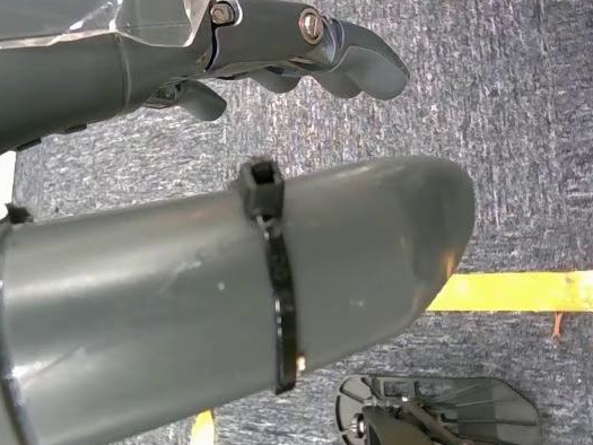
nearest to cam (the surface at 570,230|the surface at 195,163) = surface at 570,230
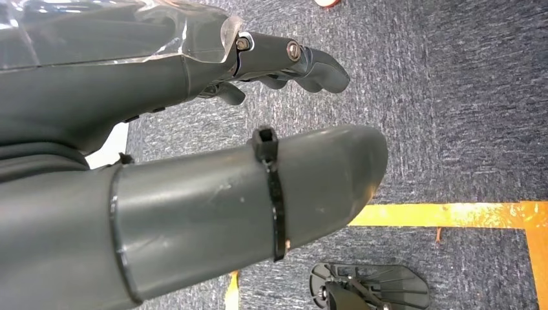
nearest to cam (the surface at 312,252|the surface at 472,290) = surface at 472,290
